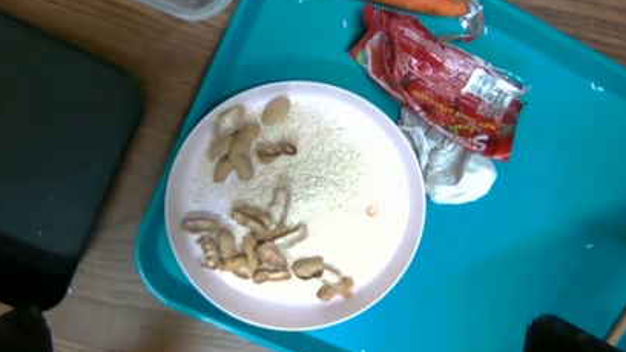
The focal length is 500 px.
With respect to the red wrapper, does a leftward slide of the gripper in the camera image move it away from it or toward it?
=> away from it
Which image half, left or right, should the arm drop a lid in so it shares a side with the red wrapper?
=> right
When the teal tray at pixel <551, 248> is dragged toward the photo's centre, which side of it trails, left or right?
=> right
